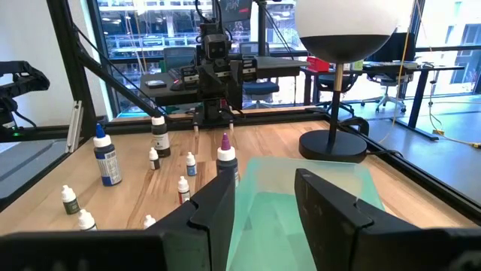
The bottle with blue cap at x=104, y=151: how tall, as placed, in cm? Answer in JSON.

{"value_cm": 10.9}

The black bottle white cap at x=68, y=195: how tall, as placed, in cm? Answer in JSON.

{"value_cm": 4.6}

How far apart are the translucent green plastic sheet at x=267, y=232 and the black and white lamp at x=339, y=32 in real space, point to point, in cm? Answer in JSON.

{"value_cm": 35.6}

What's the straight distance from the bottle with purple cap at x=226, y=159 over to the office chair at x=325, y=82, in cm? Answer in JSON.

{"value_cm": 320.7}

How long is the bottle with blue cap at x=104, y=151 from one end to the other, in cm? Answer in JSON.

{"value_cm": 11.8}

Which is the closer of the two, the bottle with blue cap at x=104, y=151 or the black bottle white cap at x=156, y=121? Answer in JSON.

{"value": "bottle with blue cap"}

